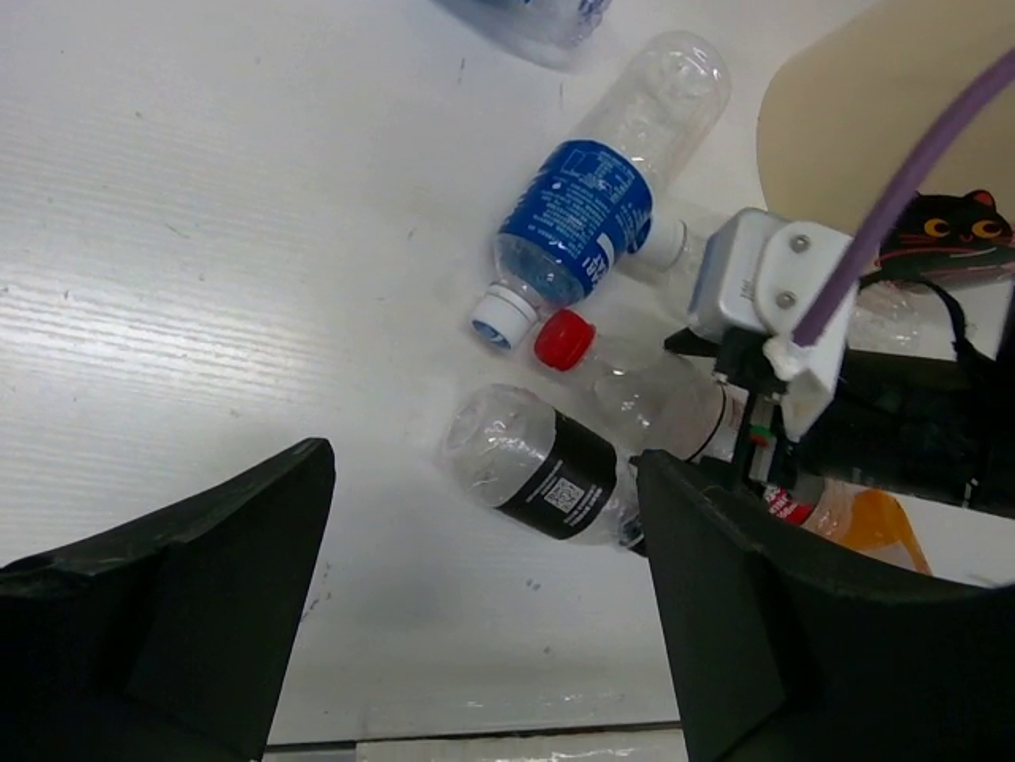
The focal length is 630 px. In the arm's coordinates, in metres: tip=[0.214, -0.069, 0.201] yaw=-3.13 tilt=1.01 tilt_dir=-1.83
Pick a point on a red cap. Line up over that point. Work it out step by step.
Red cap: at (565, 337)
Where the gripper would land: (353, 442)
Gap right in the picture ≈ 0.103 m
Gap up in the picture ≈ 0.057 m
Picture right, in the arm's axes = (cos(yaw), sin(yaw)) = (cos(-3.13), sin(-3.13)) = (-1.000, -0.012)
Picture up, in the arm's axes = (-sin(yaw), cos(yaw)) = (0.012, -1.000)
Move = gap right × picture right + gap up × picture up = 0.103 × (-1.000, -0.012) + 0.057 × (0.012, -1.000) = (-0.102, -0.058) m
Goal = tip + move = (0.214, -0.069) + (-0.102, -0.058) = (0.112, -0.127) m
Distance to move = √((-0.102)² + (-0.058)²) = 0.117 m
Lined up already (within 0.02 m)? 0.117 ≥ 0.02, so no
